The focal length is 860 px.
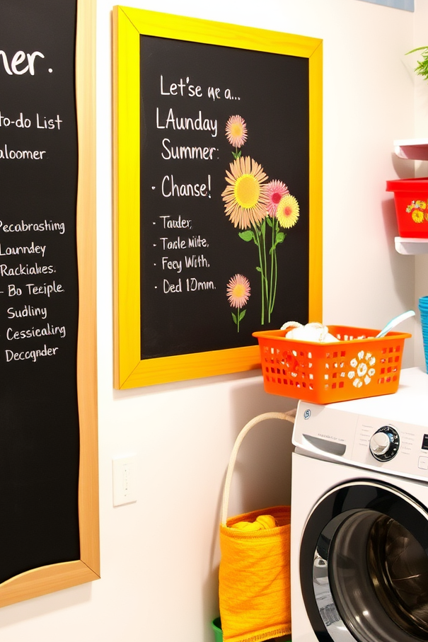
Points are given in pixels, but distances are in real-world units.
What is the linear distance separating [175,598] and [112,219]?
1103 millimetres

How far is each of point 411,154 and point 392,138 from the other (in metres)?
0.12

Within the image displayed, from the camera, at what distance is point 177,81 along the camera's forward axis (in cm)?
234

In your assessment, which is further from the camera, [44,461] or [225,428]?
[225,428]

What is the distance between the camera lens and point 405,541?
2.26 meters

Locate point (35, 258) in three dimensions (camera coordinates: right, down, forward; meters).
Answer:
(-0.44, -0.16, 2.11)

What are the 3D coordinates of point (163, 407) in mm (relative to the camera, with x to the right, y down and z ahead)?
(-144, 242, 2429)

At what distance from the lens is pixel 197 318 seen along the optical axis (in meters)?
2.45

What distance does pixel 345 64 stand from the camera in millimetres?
2791

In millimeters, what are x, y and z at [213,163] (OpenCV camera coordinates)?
(-2, -452, 2437)

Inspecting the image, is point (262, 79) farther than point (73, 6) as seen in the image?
Yes

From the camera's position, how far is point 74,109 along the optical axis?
7.02 feet

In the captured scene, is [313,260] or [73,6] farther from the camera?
[313,260]

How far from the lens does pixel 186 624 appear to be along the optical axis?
254 centimetres

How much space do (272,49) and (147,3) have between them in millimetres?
442

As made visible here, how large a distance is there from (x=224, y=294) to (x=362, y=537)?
765 mm

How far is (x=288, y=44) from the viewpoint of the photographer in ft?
8.44

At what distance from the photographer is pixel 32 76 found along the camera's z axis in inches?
81.3

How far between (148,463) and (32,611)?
48cm

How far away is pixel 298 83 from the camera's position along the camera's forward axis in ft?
8.60

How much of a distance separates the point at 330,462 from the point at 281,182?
868 mm
